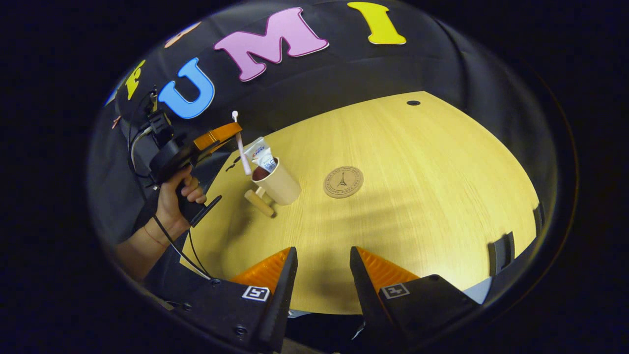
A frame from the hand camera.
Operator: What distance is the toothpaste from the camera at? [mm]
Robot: Approximately 296 mm.
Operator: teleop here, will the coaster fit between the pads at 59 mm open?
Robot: no
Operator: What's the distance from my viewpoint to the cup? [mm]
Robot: Close to 325 mm.
